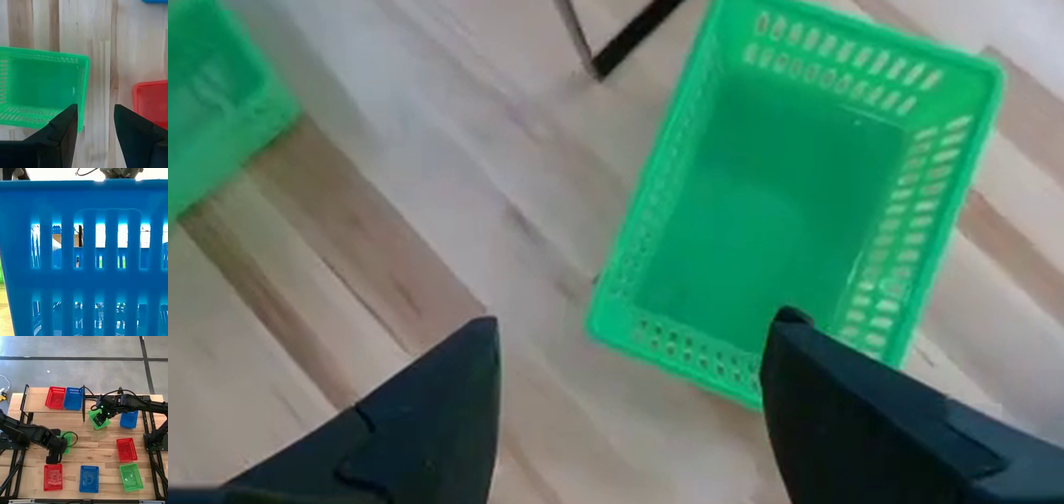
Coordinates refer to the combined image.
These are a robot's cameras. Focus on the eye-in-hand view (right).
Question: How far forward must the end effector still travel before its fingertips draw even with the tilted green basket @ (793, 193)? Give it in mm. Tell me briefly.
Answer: It's 208 mm.

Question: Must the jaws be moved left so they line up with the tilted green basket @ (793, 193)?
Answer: No

